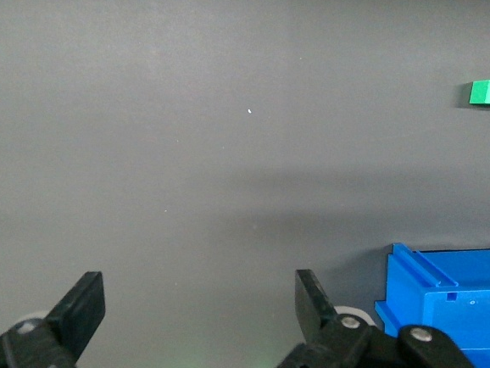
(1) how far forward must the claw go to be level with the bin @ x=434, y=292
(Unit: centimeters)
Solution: 25.7 centimeters
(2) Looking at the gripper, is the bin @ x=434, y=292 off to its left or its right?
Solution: right
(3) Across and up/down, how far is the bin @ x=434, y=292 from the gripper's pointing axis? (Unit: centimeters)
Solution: right 29.2 centimeters, down 12.6 centimeters
